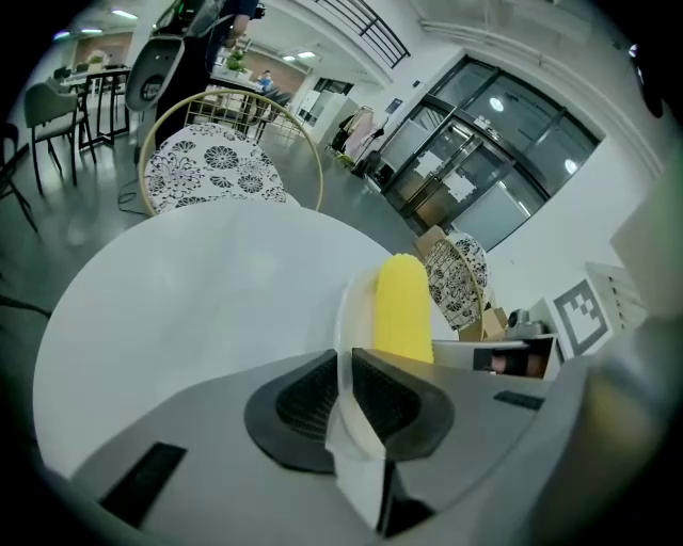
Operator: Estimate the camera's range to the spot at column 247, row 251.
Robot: The depth is 13.4 cm.
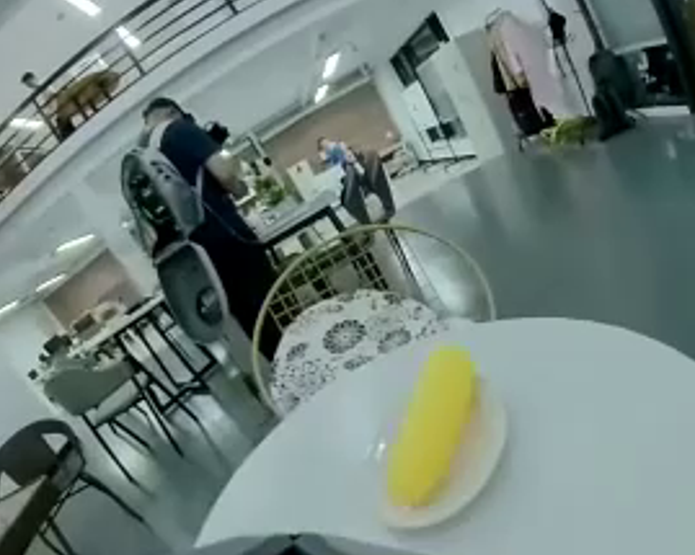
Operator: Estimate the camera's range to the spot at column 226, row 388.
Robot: The depth is 241.8 cm.
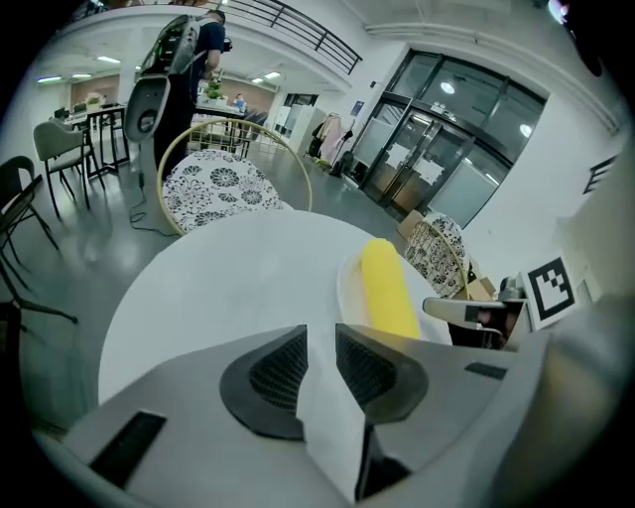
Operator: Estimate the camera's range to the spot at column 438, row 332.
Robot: The depth is 20.4 cm.
